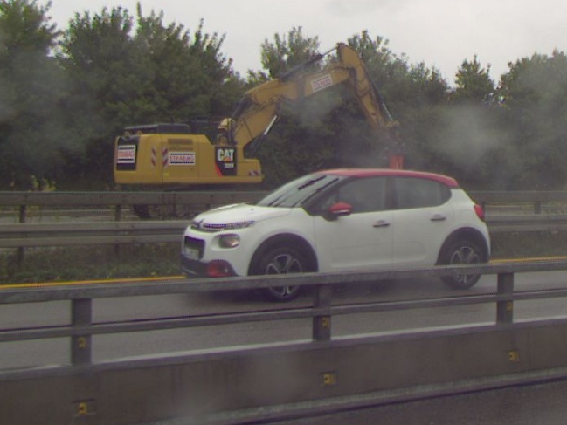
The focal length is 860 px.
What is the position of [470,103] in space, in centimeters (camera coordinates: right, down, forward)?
(1026, -573, 4604)

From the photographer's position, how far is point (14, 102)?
35631 millimetres

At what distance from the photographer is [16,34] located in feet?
117

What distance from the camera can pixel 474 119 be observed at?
151 ft

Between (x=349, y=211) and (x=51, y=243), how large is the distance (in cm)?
516

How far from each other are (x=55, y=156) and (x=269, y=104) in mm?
11236

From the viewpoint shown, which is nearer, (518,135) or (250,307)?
(250,307)

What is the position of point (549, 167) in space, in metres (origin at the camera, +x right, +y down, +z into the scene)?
(15.51, -2.50, 48.69)

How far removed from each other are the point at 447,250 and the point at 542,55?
40.8m

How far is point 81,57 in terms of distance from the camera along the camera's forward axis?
125 feet

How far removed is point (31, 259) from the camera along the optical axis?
40.4 ft

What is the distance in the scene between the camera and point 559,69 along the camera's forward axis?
158 feet

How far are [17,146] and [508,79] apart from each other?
26732 millimetres

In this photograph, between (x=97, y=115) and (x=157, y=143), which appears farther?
(x=97, y=115)

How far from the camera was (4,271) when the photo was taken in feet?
39.2

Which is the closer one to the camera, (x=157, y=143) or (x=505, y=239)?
(x=505, y=239)

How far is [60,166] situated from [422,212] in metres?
28.7

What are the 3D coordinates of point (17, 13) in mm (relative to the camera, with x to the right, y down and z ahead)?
(-10916, -7961, 36397)

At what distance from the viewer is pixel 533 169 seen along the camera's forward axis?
153 ft

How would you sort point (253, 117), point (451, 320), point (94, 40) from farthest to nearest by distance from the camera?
1. point (94, 40)
2. point (253, 117)
3. point (451, 320)

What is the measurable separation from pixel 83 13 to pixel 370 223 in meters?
30.2

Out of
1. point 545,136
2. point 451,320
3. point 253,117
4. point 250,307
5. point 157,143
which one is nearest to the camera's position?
point 250,307

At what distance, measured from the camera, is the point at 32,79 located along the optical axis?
117 ft
